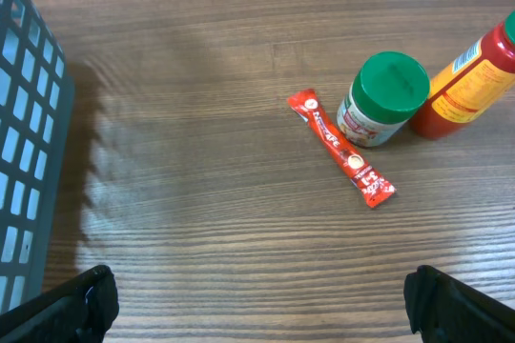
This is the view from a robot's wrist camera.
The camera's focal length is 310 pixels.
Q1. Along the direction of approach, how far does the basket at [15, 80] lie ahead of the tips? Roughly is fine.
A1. 18 cm

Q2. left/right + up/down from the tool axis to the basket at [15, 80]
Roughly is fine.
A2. Left by 20 cm and up by 3 cm

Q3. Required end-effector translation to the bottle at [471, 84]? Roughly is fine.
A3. Right by 19 cm, up by 2 cm and forward by 21 cm

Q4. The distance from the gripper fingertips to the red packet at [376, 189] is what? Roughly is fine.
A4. 26 cm

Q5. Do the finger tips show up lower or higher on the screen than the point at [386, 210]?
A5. Lower

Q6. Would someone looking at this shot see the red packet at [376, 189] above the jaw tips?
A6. Yes

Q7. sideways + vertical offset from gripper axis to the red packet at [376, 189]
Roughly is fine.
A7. Right by 12 cm and down by 9 cm

